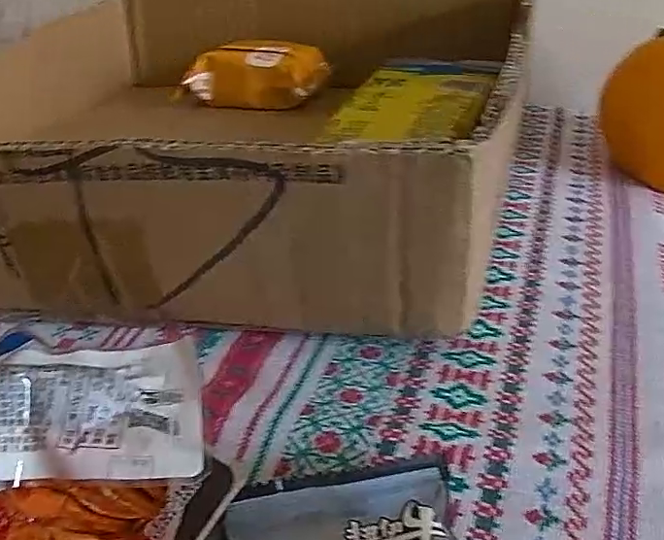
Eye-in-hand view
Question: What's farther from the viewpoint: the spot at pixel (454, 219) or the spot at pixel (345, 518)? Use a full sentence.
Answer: In this photo, of the spot at pixel (454, 219) and the spot at pixel (345, 518), the more distant one is the spot at pixel (454, 219).

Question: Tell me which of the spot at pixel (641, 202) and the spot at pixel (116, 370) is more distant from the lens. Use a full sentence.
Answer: Comparing the spot at pixel (641, 202) with the spot at pixel (116, 370), the object at greater depth is the spot at pixel (641, 202).

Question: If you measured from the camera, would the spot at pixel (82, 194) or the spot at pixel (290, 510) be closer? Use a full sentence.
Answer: When the spot at pixel (82, 194) and the spot at pixel (290, 510) are compared by distance to the camera, the closer is the spot at pixel (290, 510).

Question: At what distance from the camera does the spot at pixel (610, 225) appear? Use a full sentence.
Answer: From the viewpoint of this photo, the spot at pixel (610, 225) is 29.9 cm away.

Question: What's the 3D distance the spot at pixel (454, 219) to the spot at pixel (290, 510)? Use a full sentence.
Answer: The real-world distance between the spot at pixel (454, 219) and the spot at pixel (290, 510) is approximately 8.6 cm.

